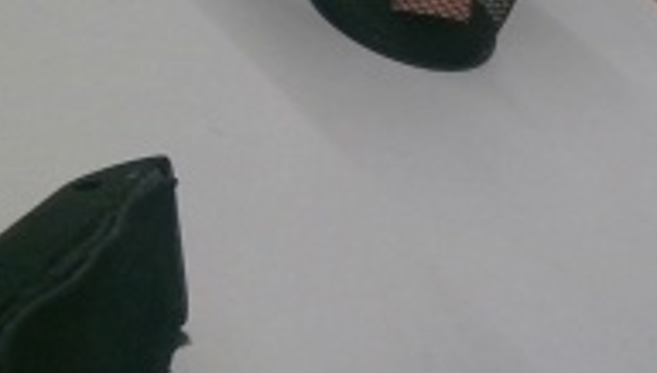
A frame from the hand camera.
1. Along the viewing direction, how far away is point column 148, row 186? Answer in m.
0.081
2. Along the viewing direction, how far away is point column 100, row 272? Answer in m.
0.071
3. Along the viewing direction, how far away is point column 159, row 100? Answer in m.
0.221
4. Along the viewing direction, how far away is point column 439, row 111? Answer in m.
0.261
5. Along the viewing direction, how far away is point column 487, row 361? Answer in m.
0.186
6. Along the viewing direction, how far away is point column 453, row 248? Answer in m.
0.212
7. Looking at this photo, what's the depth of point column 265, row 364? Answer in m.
0.169
